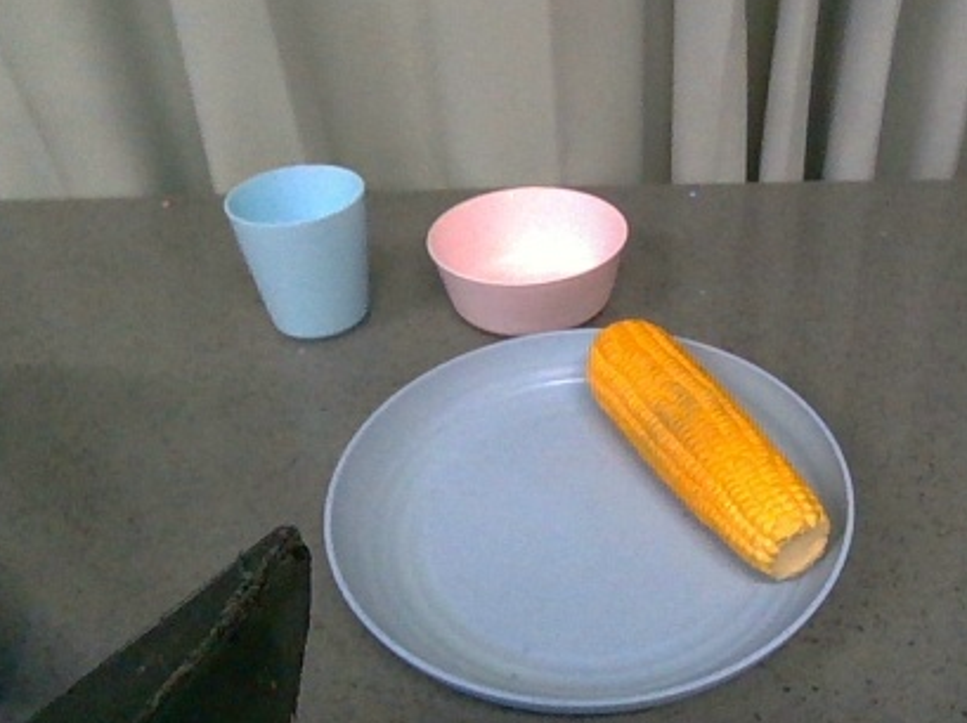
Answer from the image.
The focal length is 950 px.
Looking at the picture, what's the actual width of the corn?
Just about 4.8 centimetres.
